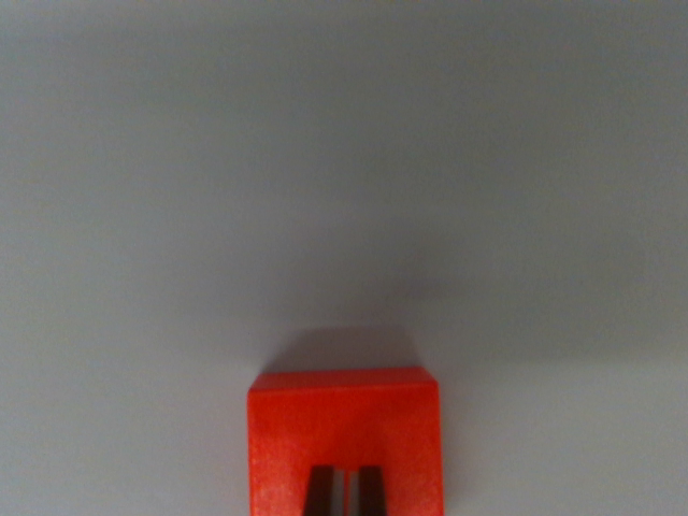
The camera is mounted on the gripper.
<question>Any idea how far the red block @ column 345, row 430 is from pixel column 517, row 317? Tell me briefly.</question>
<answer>Roughly 2 in in a straight line.</answer>
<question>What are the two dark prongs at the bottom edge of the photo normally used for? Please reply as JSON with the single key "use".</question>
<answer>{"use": "gripping and holding objects"}</answer>
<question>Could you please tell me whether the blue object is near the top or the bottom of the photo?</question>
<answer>The object near the bottom of the photo is actually red, not blue.</answer>
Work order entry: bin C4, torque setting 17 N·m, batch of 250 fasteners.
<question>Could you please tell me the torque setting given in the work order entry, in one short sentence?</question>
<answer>The torque setting is 17 N·m.</answer>
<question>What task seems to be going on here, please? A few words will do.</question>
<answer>Picking up or placing a block</answer>
